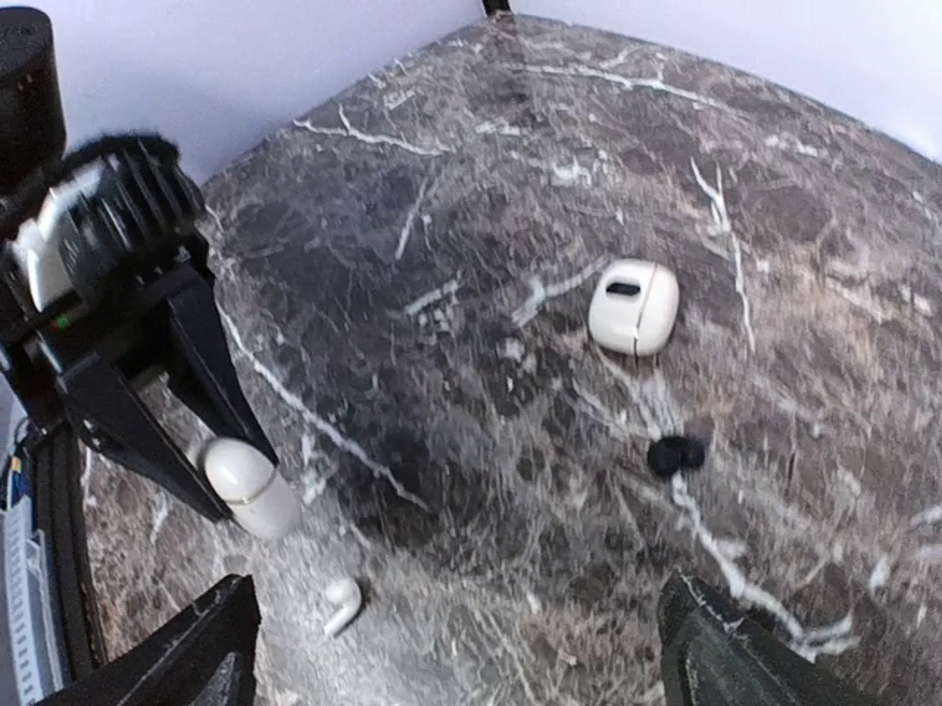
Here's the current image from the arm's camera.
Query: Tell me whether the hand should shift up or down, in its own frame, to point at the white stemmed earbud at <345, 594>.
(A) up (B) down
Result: B
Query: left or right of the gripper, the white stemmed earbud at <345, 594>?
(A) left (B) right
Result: A
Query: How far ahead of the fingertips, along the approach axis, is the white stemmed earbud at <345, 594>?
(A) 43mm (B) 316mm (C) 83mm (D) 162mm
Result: C
